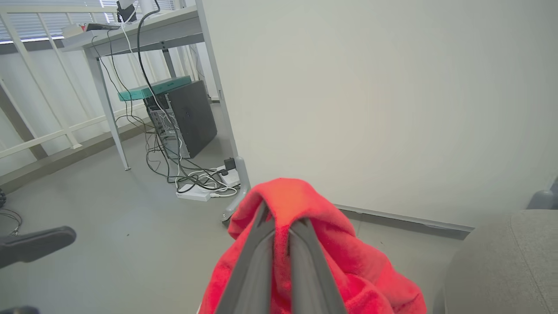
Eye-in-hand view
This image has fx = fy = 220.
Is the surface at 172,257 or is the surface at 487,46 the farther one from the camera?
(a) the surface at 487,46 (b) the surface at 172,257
(b)
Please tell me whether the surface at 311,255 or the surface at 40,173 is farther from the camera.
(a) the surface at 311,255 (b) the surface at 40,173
(b)
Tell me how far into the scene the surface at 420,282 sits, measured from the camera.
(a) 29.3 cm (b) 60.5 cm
(b)
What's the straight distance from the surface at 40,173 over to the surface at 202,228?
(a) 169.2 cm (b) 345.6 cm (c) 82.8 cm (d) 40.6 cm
(a)
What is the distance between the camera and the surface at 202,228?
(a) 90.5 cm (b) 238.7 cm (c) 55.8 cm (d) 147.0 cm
(a)
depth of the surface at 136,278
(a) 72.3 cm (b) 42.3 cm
(a)
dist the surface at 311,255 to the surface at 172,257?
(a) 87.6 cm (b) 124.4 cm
(a)
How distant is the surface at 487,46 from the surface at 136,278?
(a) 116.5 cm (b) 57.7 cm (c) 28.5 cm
(a)
